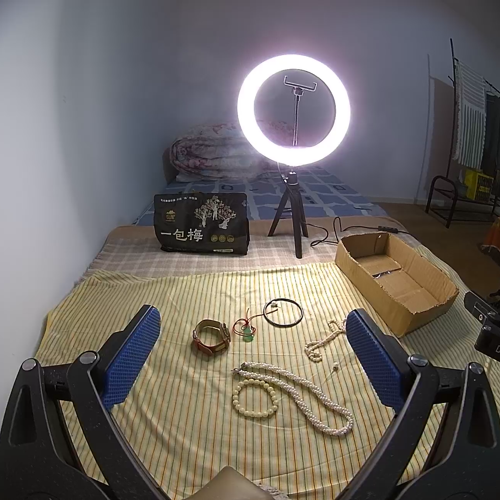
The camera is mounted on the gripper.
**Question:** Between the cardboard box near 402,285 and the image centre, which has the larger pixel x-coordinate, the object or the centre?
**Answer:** the object

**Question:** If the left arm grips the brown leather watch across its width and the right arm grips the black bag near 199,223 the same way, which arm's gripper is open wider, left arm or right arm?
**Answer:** right arm

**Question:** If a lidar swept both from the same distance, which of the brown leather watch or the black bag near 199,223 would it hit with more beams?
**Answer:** the black bag

